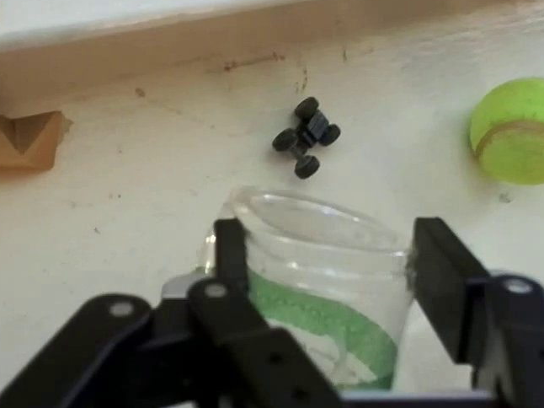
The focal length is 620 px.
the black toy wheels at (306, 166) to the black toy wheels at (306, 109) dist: 31 mm
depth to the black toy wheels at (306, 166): 311 mm
